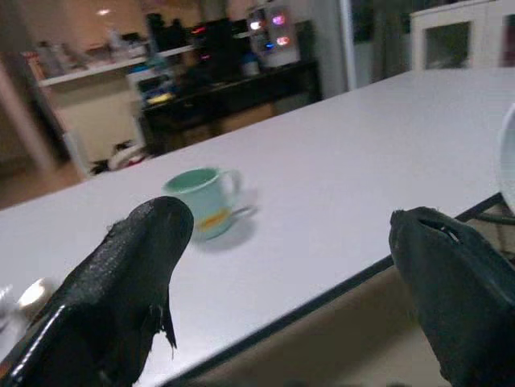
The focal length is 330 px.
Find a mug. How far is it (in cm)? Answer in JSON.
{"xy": [202, 201], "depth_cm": 39.2}
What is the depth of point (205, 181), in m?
0.449
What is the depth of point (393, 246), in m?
0.098
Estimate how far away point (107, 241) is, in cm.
7.2
